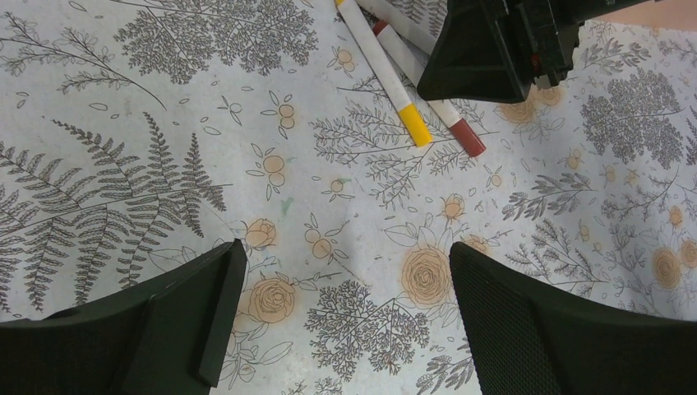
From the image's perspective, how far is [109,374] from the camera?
6.7cm

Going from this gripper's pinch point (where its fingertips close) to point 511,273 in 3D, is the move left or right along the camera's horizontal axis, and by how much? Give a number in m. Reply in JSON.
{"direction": "right", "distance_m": 0.050}

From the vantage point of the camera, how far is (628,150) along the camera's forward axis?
33.8 centimetres

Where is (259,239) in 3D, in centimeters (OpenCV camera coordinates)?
(-5.5, 2.3, 21.2)

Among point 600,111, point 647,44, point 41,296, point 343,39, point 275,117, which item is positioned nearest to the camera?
point 41,296

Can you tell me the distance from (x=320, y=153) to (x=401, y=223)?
0.241 feet

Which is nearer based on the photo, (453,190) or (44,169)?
(44,169)

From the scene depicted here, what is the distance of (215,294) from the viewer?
0.385 ft

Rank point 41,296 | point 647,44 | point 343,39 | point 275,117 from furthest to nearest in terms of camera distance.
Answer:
point 647,44, point 343,39, point 275,117, point 41,296

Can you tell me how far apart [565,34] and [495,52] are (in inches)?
1.40

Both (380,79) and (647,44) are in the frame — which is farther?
(647,44)

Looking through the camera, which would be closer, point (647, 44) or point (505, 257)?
point (505, 257)

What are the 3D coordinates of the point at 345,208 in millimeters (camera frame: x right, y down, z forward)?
(-3, 5, 234)

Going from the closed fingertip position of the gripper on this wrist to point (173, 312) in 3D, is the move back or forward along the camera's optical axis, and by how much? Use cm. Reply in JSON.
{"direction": "back", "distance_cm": 6.0}

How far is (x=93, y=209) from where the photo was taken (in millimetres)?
186

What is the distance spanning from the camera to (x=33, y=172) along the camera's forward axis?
0.18 metres

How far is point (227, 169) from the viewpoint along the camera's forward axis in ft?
0.70

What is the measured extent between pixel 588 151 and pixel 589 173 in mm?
20

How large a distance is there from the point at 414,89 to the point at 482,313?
19.5 centimetres

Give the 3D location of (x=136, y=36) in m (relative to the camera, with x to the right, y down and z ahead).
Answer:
(-0.126, -0.097, 0.206)

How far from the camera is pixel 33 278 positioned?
17.4 centimetres

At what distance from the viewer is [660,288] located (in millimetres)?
324

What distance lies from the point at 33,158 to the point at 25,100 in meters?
0.03

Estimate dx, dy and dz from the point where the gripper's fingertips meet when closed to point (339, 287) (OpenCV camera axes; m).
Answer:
(-0.004, 0.036, 0.075)

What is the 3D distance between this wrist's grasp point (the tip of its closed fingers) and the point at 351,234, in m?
0.08

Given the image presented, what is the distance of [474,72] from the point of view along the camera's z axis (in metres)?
0.22

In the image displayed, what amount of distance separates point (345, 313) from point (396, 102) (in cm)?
15.0
